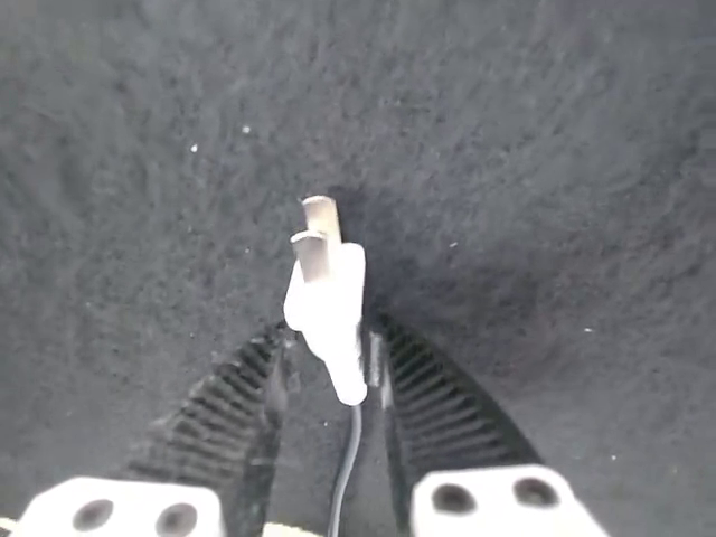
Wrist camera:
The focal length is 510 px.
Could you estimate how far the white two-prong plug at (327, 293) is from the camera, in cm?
Its depth is about 10 cm.
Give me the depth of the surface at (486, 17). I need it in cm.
About 9 cm from the camera.
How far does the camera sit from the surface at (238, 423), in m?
Approximately 0.09 m.
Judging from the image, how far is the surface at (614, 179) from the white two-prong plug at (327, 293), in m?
0.06 m or so.
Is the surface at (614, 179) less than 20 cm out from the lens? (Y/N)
Y
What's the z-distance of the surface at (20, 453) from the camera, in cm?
I'd say 14 cm.
